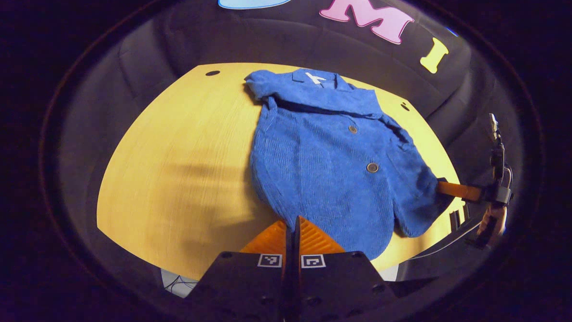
Q: Taking the spot at pixel x=372, y=252 as the reference, how far behind it is the blue jacket at x=331, y=166 in depth, in m? Roughly is fine.
A: The extra depth of the blue jacket at x=331, y=166 over the spot at pixel x=372, y=252 is 0.10 meters.
Q: what is distance of the wooden table at x=176, y=181 to the camera
(Unit: m) Roughly is fine.
A: From the viewpoint of this photo, the wooden table at x=176, y=181 is 0.21 meters away.
Q: The wooden table at x=176, y=181 is how far from the blue jacket at x=331, y=166, in m? Roughly is fine.
A: The 3D distance between the blue jacket at x=331, y=166 and the wooden table at x=176, y=181 comes to 0.27 meters.
Q: Distance between the spot at pixel x=345, y=217 and the spot at pixel x=372, y=252 please
(Unit: m) Roughly is fine.
A: A string stretched from the spot at pixel x=345, y=217 to the spot at pixel x=372, y=252 would measure 0.08 meters.
Q: Find how much deeper the spot at pixel x=334, y=76 is than the spot at pixel x=417, y=206 in this image. (Unit: m) Roughly is fine.
A: Subtracting the depth of the spot at pixel x=417, y=206 from that of the spot at pixel x=334, y=76 gives 0.28 meters.
Q: Could you estimate how far the spot at pixel x=345, y=217 is from the camera, in m? Roughly is fine.
A: In camera coordinates, the spot at pixel x=345, y=217 has a depth of 0.21 meters.
Q: Measure the spot at pixel x=326, y=148 to the spot at pixel x=330, y=171, straight line. (Unit: m) Roughly is fine.
A: Measured in 3D, the distance from the spot at pixel x=326, y=148 to the spot at pixel x=330, y=171 is 0.06 meters.
Q: Is the spot at pixel x=167, y=184 nearer the camera than the spot at pixel x=326, y=148, or is it the reverse?
A: Between the spot at pixel x=167, y=184 and the spot at pixel x=326, y=148, the one more in the foreground is the spot at pixel x=167, y=184.
